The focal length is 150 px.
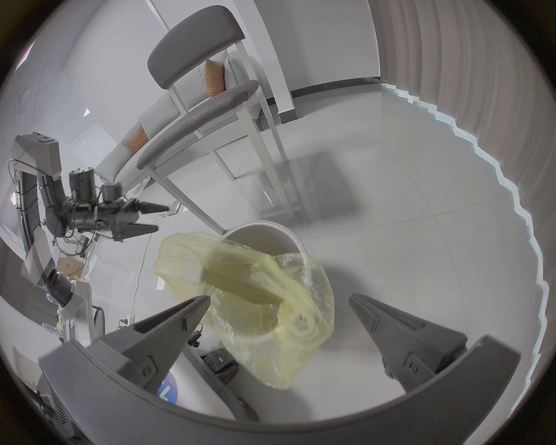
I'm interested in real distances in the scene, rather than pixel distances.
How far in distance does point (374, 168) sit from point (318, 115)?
745mm

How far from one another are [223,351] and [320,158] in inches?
34.12

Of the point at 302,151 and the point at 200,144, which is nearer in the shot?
the point at 200,144

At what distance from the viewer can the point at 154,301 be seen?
0.597 meters

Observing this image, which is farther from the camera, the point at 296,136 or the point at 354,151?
the point at 296,136

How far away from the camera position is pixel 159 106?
117.9 centimetres

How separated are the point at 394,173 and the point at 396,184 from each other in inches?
2.76

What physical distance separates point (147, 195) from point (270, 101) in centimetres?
187.0

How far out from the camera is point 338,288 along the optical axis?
0.394m

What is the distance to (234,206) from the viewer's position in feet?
2.416

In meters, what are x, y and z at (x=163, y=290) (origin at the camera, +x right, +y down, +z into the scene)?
(-0.579, 0.345, 0.615)

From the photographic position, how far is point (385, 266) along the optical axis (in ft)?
1.223

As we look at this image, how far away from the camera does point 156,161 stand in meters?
0.325

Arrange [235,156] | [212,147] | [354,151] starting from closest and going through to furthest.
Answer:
[212,147] → [354,151] → [235,156]

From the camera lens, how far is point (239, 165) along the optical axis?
0.944 meters

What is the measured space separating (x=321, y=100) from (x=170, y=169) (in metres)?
1.498

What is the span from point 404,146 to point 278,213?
73.9cm

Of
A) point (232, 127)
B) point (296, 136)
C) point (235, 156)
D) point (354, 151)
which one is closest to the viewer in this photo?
point (232, 127)

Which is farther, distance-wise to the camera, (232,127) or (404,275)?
(404,275)

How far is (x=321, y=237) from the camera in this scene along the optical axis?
1.623 ft

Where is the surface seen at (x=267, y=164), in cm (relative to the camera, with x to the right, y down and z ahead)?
(-2.5, -15.2, 37.9)

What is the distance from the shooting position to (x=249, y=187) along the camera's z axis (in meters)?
0.779

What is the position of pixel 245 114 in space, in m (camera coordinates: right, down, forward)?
(-0.066, -0.227, 0.271)
